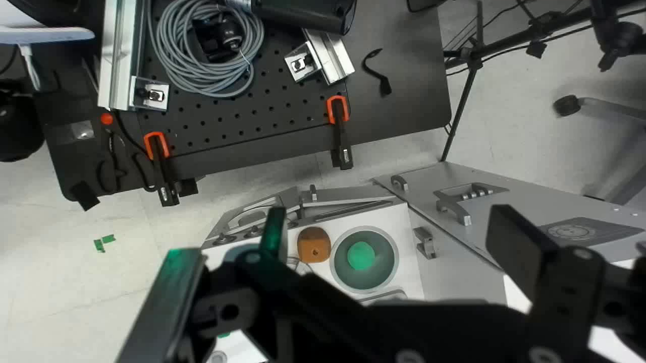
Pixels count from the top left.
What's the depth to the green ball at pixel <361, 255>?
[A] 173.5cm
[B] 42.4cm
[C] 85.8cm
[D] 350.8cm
[C] 85.8cm
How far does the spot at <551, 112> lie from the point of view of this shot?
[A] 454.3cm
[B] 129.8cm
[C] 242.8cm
[B] 129.8cm
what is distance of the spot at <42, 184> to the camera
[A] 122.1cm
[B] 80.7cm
[A] 122.1cm
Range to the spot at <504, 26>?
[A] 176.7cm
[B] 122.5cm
[B] 122.5cm
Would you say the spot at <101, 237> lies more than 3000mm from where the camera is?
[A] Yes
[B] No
[B] No
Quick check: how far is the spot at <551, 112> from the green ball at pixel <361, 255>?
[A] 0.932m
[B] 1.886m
[A] 0.932m
